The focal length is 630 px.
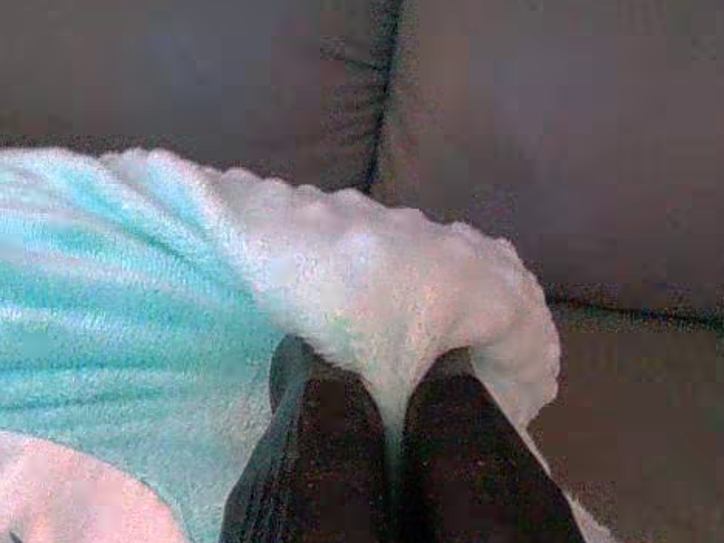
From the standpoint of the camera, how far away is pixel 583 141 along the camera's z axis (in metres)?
0.376

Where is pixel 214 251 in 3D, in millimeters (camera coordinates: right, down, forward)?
(-26, -3, 106)

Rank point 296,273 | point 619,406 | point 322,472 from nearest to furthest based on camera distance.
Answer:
1. point 322,472
2. point 296,273
3. point 619,406

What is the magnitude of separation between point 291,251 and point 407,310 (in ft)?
0.067

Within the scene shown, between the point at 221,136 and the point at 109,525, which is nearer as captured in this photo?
the point at 109,525

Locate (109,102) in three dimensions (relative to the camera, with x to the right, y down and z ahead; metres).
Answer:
(-0.157, -0.104, 0.380)

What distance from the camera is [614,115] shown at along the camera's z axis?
36.9 centimetres

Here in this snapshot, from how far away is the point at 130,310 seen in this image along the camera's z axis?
0.360 feet

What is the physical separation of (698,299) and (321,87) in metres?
0.275

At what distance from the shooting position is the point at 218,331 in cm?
10.9

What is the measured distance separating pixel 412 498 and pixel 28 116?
1.308ft

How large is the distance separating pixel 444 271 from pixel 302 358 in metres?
0.024

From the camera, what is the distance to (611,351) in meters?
0.386

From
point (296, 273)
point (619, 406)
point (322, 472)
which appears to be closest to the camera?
point (322, 472)

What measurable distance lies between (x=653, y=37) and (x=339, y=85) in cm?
17.8

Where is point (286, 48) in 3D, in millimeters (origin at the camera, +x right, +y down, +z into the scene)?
(-46, -135, 382)

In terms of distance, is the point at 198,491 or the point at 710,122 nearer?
the point at 198,491

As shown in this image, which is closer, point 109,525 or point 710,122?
point 109,525

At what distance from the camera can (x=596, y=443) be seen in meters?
0.336

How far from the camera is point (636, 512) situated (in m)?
0.309

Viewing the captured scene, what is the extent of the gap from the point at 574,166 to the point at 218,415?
32.6 centimetres

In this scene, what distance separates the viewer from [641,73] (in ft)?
1.188

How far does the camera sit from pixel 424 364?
0.261ft
